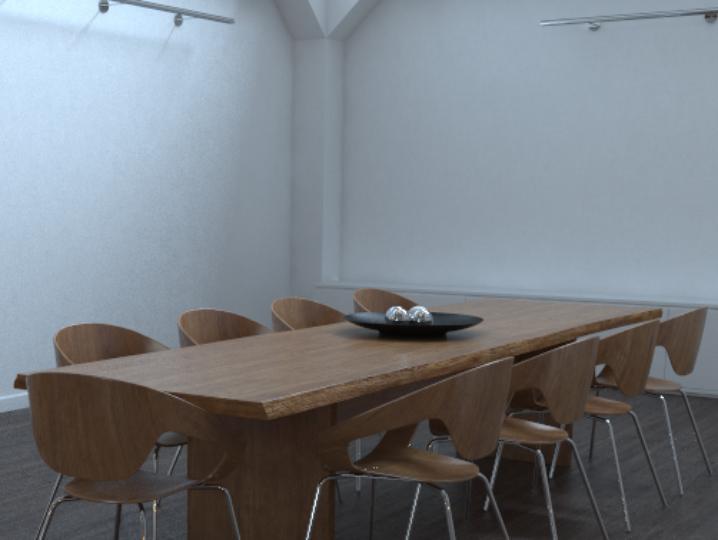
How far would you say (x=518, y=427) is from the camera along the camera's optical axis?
16.3 feet

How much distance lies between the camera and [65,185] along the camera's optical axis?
316 inches

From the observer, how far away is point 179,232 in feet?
29.9

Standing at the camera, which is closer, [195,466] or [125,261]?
[195,466]

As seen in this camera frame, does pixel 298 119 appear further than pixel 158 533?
Yes

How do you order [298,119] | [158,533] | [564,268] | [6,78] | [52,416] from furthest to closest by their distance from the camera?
1. [298,119]
2. [564,268]
3. [6,78]
4. [158,533]
5. [52,416]

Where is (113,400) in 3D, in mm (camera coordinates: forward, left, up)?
(3499, 687, -363)

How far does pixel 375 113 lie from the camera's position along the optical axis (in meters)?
10.4

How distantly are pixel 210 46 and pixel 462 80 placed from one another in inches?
77.8

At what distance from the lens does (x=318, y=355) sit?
466cm

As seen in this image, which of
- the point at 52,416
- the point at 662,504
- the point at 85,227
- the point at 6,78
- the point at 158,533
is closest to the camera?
the point at 52,416

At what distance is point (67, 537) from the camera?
4.81m

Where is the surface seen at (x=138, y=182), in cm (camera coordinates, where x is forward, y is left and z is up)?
(867, 151, 60)

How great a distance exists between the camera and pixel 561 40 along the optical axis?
9.61 m

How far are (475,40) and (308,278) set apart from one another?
7.37 ft

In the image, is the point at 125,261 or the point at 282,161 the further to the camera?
the point at 282,161

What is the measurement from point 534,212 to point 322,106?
1.88m

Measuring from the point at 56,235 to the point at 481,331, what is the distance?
344cm

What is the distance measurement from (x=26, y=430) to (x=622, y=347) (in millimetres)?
3469

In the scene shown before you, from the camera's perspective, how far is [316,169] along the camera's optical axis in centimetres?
1030

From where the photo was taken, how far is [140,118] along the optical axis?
28.4 feet

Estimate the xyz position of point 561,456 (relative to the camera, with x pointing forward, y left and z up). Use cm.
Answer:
(641, -100, -93)

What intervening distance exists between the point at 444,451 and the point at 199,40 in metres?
3.97
